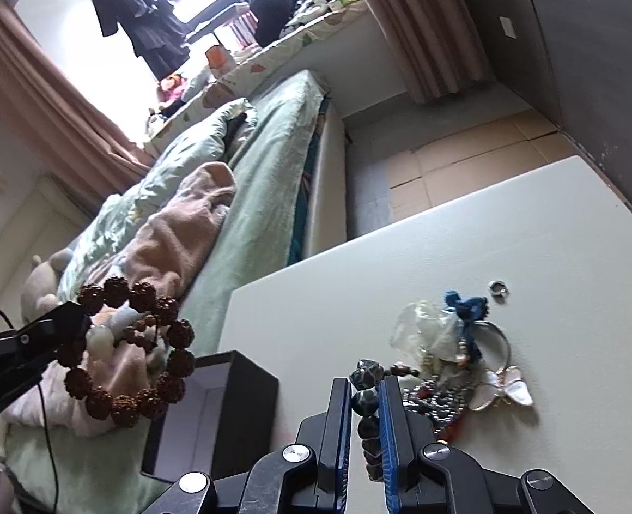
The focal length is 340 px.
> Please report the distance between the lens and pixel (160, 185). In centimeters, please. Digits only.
88.8
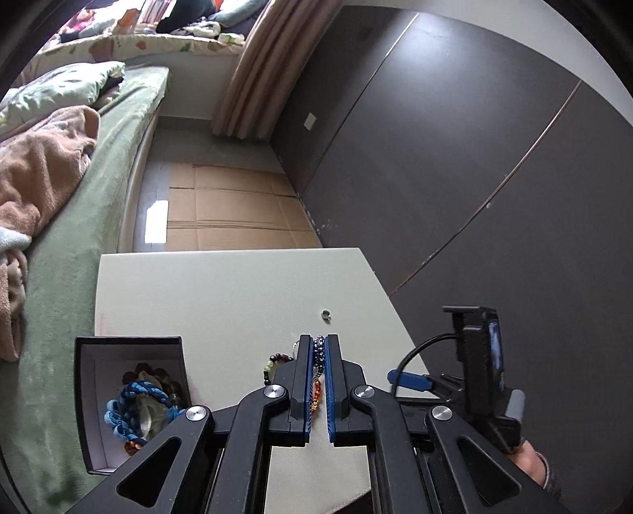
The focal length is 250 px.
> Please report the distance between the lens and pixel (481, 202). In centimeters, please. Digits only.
57.5
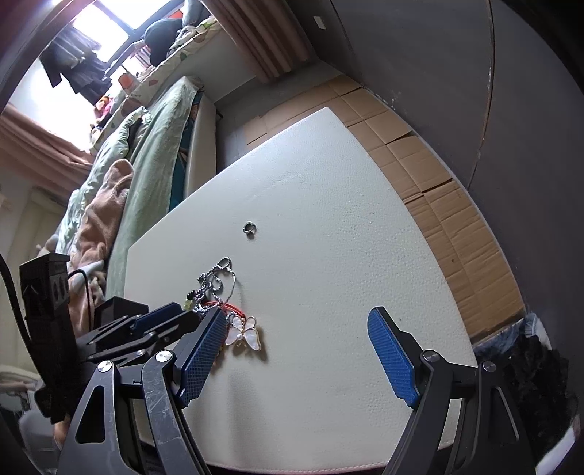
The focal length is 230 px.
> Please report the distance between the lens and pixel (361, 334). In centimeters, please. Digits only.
14.5
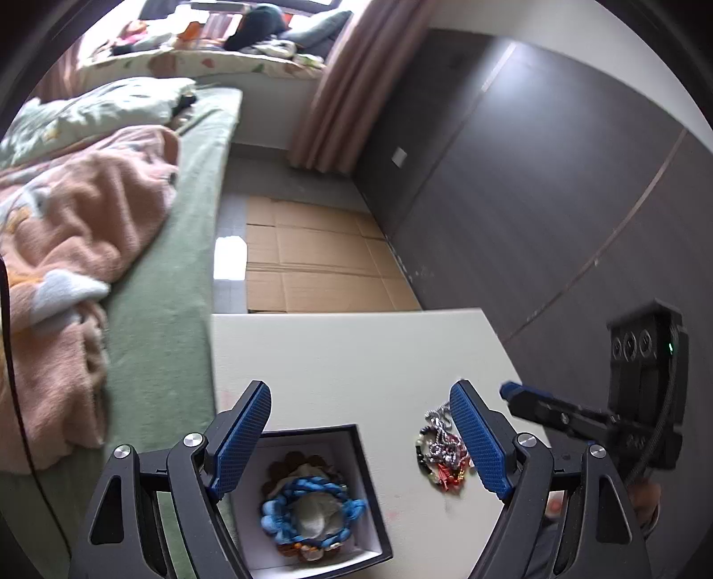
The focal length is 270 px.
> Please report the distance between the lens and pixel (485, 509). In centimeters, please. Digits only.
23.6
